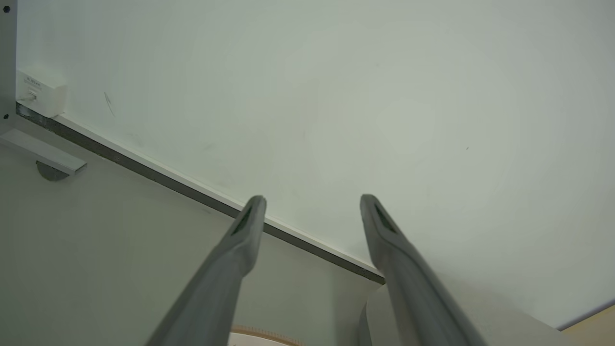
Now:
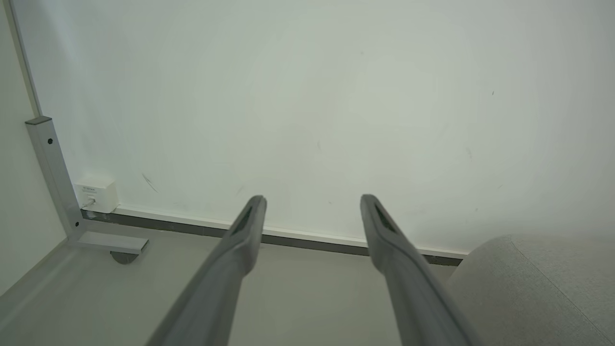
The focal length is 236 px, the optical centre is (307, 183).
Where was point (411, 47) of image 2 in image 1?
[421, 78]
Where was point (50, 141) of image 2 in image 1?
[6, 9]
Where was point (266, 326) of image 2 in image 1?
hidden
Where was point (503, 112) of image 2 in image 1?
[469, 166]
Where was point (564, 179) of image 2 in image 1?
[490, 239]
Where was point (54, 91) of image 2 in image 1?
out of view
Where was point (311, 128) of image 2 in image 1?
[304, 113]
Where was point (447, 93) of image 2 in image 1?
[433, 132]
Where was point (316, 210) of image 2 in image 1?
[278, 194]
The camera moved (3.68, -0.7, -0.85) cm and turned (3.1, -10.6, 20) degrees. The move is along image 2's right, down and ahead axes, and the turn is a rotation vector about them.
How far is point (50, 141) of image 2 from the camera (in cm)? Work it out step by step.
Match in image 1: (6, 9)
Lens distortion: too large to triangulate
Estimated depth ≈ 47.0 cm
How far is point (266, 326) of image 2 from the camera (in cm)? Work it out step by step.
Match in image 1: hidden, so can't triangulate
Estimated depth ≈ 56.8 cm
